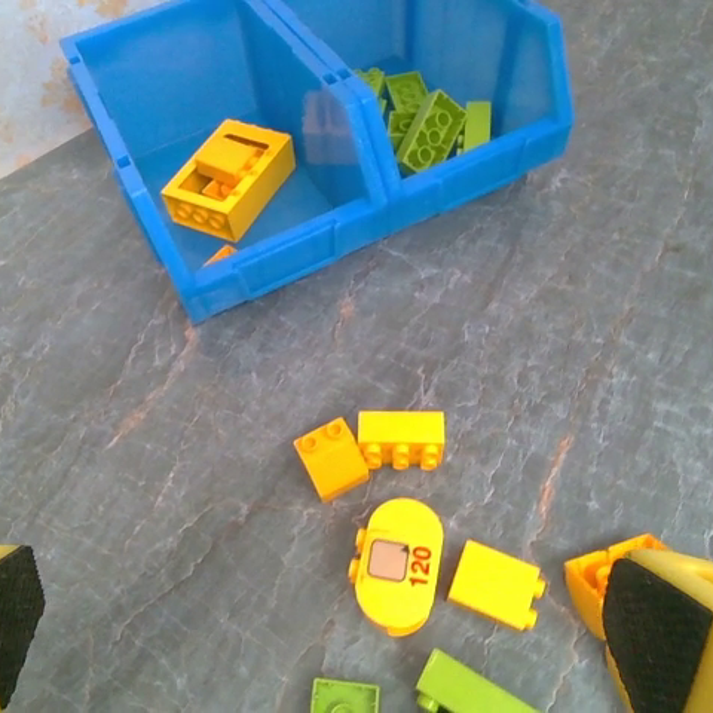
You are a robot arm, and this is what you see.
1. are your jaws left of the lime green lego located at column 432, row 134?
yes
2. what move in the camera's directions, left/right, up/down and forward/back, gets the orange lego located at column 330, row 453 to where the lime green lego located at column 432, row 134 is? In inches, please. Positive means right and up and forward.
(3, 9, 5)
